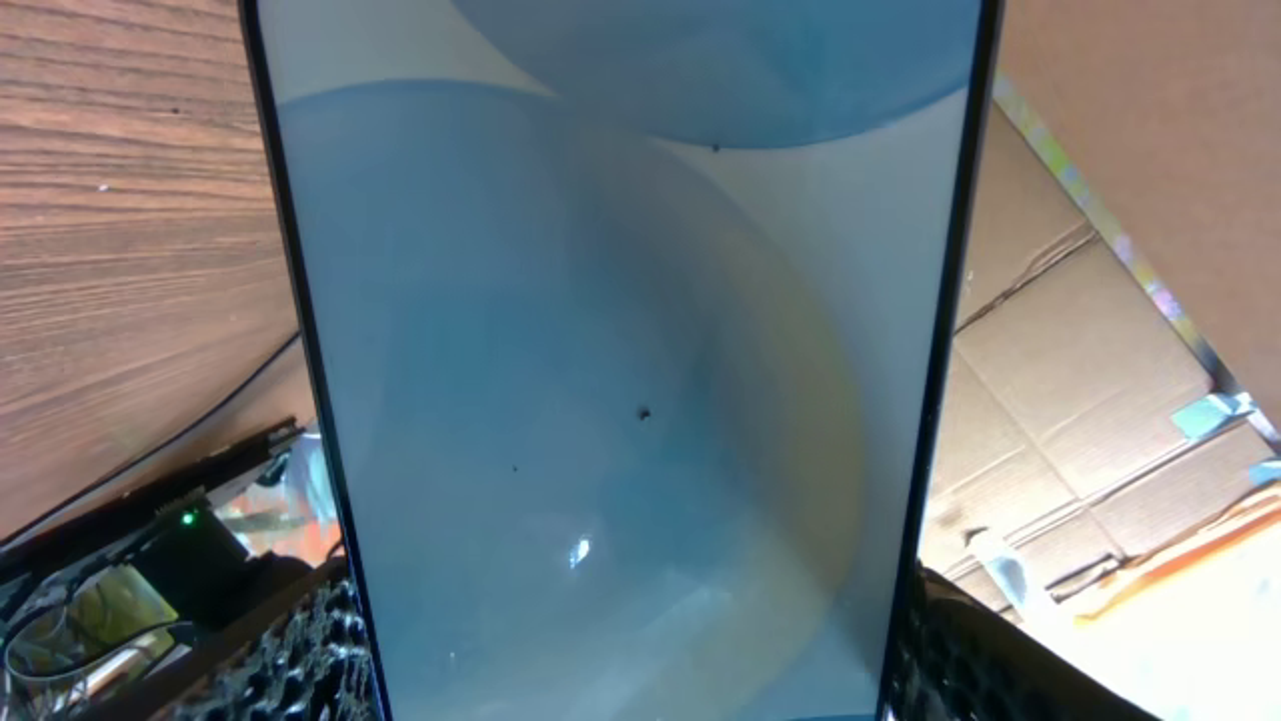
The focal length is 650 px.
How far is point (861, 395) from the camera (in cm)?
7.6
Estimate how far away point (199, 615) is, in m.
0.473
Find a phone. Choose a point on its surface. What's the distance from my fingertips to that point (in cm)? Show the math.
Where the fingertips would meet: at (636, 591), depth ≈ 9.5 cm
Phone: at (625, 193), depth ≈ 6.9 cm
Ahead = object depth − fingertip depth = 6.9 − 9.5 = -2.6 cm
Right of the fingertips ≈ -0.1 cm
Down from the fingertips ≈ -5.2 cm
Straight-line distance = √(ahead² + right² + down²) = √((-2.6)² + (-0.1)² + (-5.2)²) = 5.8 cm
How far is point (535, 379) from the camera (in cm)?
7.6
